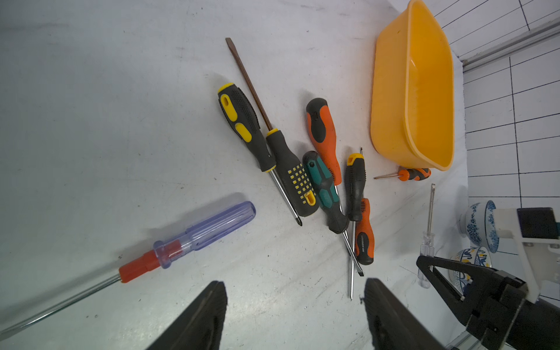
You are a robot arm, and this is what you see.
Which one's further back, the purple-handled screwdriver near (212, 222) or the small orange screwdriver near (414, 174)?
small orange screwdriver
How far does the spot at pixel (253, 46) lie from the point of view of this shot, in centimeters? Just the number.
21.4
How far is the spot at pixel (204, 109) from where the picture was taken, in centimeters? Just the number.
18.1
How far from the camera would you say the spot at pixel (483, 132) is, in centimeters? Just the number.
60.1
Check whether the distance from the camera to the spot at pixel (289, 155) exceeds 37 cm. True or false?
False.
